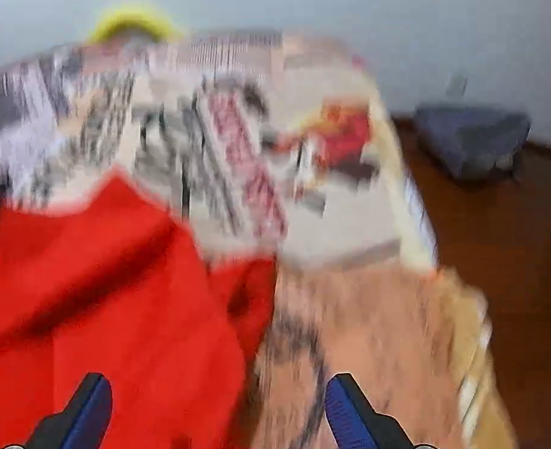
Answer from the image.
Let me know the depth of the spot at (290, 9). 110.6 cm
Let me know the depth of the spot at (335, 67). 55.7 cm
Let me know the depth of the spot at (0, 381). 18.1 cm
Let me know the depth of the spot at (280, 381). 22.2 cm
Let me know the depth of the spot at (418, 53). 118.9 cm
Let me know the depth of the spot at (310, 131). 48.8 cm
